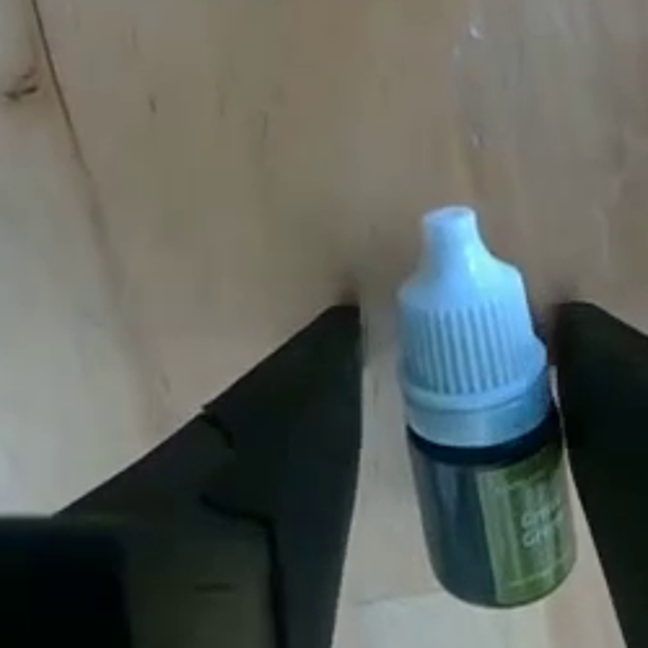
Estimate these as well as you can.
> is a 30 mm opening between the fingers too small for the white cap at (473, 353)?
Nope
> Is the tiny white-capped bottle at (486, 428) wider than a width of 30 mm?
Nope
